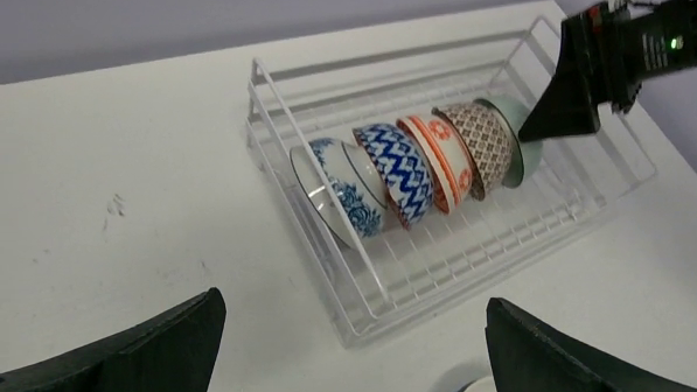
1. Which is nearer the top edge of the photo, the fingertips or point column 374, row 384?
The fingertips.
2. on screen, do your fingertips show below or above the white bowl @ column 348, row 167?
Below.
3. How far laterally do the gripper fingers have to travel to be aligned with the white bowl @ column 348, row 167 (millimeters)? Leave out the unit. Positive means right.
-17
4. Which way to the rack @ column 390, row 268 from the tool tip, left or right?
right
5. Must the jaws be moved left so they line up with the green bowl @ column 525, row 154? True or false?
False.
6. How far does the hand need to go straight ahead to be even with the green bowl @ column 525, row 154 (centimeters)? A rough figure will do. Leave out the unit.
31
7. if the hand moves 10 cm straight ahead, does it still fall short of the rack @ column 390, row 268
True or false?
True.
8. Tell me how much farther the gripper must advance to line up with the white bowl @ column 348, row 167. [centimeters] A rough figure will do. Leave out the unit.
23
